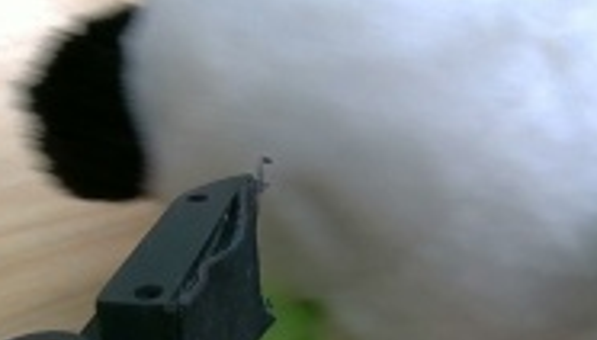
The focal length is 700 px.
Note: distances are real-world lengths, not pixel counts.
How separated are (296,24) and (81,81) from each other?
0.176ft

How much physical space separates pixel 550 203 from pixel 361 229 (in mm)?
31

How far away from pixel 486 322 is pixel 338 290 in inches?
1.06

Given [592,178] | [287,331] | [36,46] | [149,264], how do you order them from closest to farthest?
[149,264] → [592,178] → [287,331] → [36,46]

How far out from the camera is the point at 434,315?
117mm

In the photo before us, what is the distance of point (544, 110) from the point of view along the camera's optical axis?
10.5cm

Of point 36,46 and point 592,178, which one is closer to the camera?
point 592,178

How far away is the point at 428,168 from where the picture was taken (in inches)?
4.22

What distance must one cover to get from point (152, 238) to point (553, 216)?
0.203 feet

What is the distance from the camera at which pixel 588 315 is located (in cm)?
10.7

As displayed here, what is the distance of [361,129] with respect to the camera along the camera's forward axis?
0.358ft

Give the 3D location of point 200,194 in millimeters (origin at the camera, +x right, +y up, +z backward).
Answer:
(-13, -3, -96)

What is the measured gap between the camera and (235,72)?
0.118 m

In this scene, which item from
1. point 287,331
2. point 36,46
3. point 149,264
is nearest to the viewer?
point 149,264

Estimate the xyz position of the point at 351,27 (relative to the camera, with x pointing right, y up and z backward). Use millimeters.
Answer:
(8, 22, -108)

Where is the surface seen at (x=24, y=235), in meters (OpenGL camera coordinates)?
(-0.067, -0.017, -0.181)

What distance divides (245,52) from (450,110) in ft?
0.115

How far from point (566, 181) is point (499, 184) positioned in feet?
0.036

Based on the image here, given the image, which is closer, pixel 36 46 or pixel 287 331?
pixel 287 331

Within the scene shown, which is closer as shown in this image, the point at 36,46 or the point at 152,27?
the point at 152,27

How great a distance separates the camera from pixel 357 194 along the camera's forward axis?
11.3 cm

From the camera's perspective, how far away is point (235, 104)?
0.120 meters

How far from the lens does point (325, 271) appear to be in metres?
0.124
